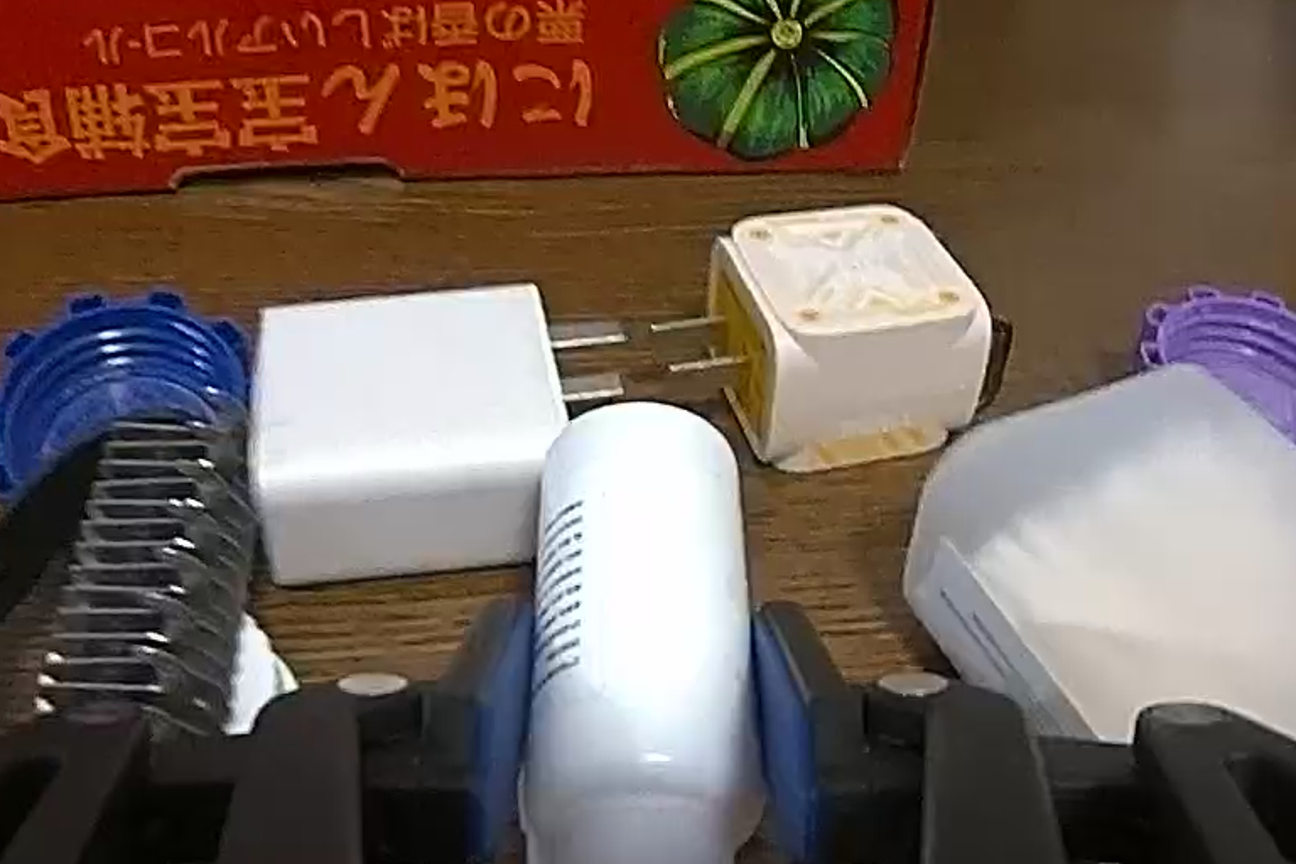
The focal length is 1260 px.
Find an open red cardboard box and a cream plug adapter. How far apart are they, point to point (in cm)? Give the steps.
Open red cardboard box: pixel (316, 75), depth ≈ 29.1 cm
Cream plug adapter: pixel (846, 328), depth ≈ 21.5 cm
Difference in the image plane ≈ 12.8 cm
Depth difference = 29.1 - 21.5 = 7.6 cm
Distance = √(difference in the image plane² + depth difference²) = √(12.8² + 7.6²) = 14.9 cm
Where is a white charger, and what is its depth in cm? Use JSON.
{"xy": [400, 429], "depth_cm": 19.5}
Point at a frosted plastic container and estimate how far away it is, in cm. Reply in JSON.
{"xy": [1209, 581], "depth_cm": 15.8}
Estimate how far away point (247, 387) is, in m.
0.21
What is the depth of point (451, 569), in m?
0.21
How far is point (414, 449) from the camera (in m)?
0.19
